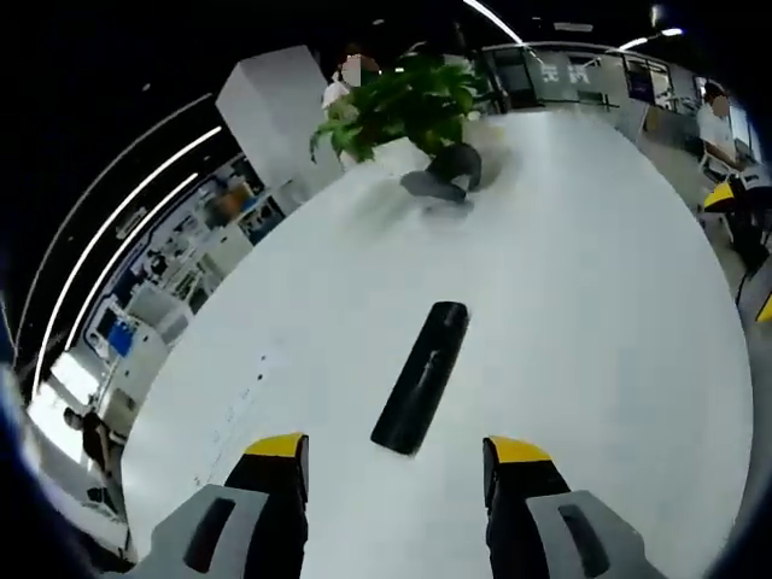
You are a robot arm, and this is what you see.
[request] Which is horizontally closer to the left edge of the image, the white pillar or the long black remote control?
[reply] the white pillar
[request] Ranked by vertical place in the image, with rank 1 nearest the top edge, which of the long black remote control or the white pillar has the lower-numbered rank?
[reply] the white pillar
[request] A graduated filter darkens the photo progressively toward its top edge. Which of the white pillar or the long black remote control gets darkened more?
[reply] the white pillar
[request] Looking from the camera, should the label 'the long black remote control is on the right of the white pillar' be rejected?
[reply] no
[request] Is the sign of range_to(the long black remote control) minus range_to(the white pillar) negative or positive?
[reply] negative
[request] If the white pillar and the long black remote control were lined up directly in front of the lens without changing how far each is from it, which would stay fully visible, the long black remote control or the white pillar?
[reply] the long black remote control
